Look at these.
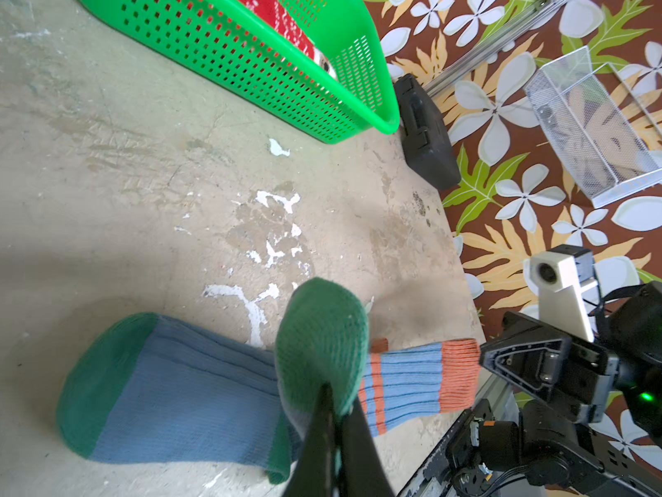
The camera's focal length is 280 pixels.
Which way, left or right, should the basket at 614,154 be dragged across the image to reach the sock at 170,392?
left

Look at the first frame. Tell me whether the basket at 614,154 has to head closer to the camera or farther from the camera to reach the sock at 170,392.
closer

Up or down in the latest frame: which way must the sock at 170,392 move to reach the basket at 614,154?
up

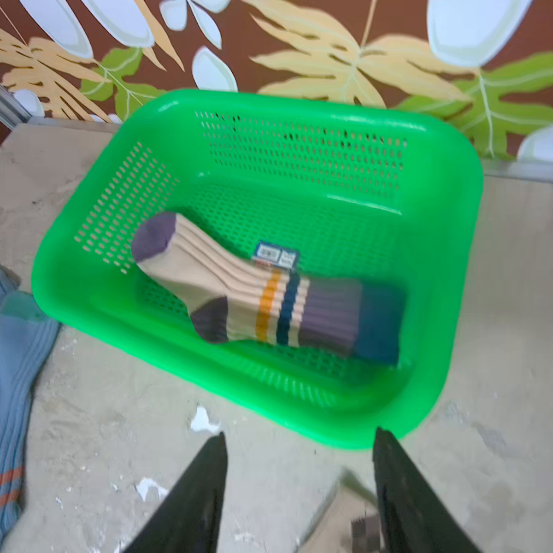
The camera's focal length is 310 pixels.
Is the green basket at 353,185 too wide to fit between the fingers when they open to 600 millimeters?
No.

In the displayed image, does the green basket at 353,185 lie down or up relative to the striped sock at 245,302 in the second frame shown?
up

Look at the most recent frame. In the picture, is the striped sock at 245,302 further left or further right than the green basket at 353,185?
left

